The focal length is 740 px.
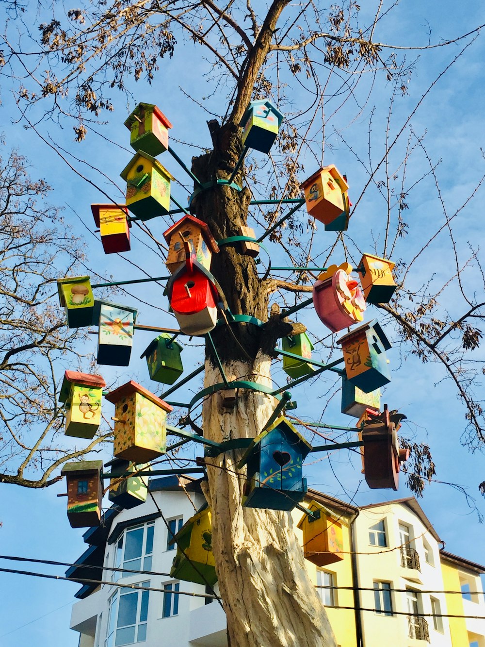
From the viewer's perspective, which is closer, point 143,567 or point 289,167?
point 289,167

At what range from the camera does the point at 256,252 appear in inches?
211

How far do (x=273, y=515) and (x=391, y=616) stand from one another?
58.0ft

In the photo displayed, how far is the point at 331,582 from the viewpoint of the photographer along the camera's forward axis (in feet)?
63.3

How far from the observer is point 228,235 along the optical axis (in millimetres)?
5457

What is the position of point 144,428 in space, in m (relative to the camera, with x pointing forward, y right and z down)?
(4.20, -0.55, 0.60)

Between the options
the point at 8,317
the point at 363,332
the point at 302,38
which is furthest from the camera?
the point at 8,317

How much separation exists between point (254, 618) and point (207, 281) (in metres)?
1.84

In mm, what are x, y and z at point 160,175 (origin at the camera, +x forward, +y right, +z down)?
(5199, -573, -1034)

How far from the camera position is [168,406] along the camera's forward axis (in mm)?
4461

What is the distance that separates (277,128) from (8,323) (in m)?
5.22

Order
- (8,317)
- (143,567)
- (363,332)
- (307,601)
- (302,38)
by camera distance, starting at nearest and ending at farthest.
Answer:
(307,601) < (363,332) < (302,38) < (8,317) < (143,567)

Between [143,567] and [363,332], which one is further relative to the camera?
[143,567]

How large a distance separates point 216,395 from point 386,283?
5.00ft

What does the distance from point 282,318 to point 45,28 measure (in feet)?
13.0

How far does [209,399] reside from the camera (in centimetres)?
489

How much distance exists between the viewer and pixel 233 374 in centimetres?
488

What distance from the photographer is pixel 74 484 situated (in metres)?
4.47

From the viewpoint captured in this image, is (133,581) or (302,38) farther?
(133,581)

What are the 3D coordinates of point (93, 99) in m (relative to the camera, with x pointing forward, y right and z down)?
(7.11, -1.43, -2.14)

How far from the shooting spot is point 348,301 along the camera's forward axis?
4855 mm

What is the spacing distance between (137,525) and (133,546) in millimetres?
594

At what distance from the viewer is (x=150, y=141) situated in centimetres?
541
